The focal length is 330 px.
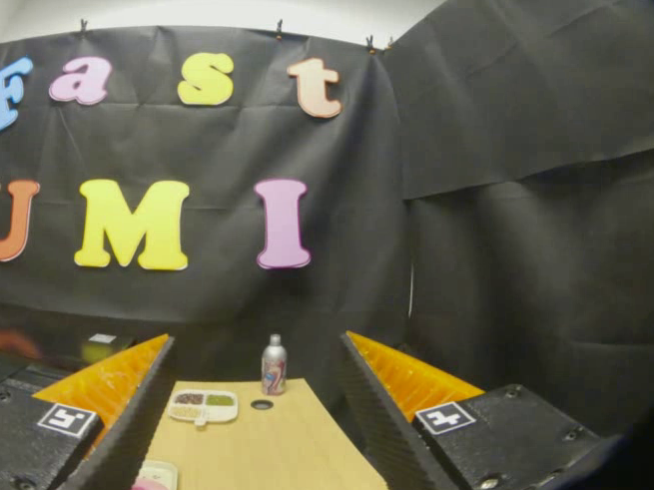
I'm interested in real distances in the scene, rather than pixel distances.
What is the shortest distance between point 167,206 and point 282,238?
352 mm

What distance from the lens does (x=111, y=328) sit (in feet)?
2.463

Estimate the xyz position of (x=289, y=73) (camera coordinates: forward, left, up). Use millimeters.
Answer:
(956, 101, 665)

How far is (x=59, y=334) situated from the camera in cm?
67.1

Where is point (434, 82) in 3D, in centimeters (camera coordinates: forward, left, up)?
(84.4, -36.9, 54.7)

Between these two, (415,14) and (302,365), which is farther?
(415,14)

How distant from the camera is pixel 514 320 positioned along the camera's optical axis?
65.6 centimetres

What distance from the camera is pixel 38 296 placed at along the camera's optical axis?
640 millimetres

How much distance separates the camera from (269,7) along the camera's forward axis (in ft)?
3.281

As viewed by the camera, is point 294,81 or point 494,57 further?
point 294,81

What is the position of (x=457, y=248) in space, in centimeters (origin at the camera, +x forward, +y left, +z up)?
(83.7, -36.4, -2.0)

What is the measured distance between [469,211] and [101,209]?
102.1 centimetres

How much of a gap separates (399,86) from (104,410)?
120.5 centimetres

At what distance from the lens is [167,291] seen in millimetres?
822

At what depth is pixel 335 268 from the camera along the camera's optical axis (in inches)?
39.28

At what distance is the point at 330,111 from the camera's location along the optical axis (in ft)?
3.246

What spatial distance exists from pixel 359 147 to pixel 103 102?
872mm

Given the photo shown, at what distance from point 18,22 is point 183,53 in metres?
0.884

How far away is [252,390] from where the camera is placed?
782mm

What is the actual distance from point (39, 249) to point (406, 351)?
3.931ft
